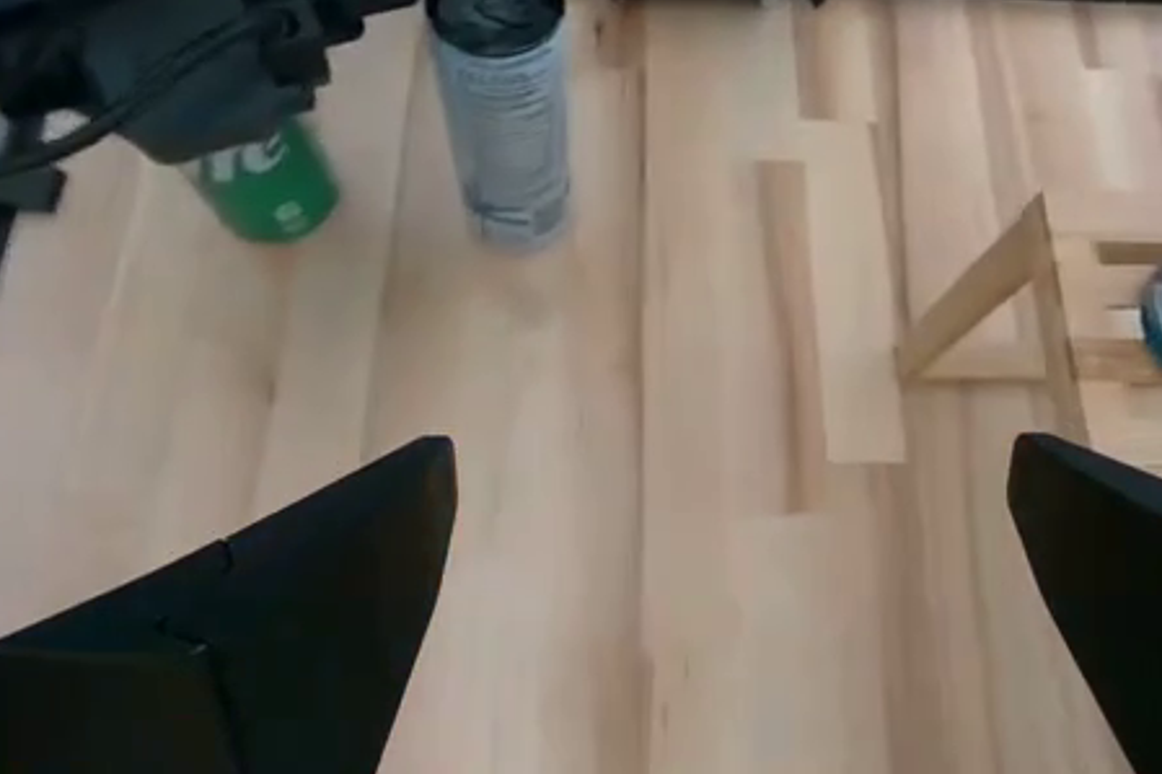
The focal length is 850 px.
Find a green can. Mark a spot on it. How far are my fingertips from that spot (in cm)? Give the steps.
Where the fingertips would meet: pixel (747, 465), depth ≈ 10.9 cm
Green can: pixel (265, 182), depth ≈ 39.2 cm
Forward = object depth − fingertip depth = 39.2 − 10.9 = 28.3 cm
Right of the fingertips ≈ -19.7 cm
Down from the fingertips ≈ -8.3 cm
Distance = √(forward² + right² + down²) = √(28.3² + (-19.7)² + (-8.3)²) = 35.5 cm
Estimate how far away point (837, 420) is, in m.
0.435
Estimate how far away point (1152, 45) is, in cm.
53.9
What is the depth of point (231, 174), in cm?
38.3
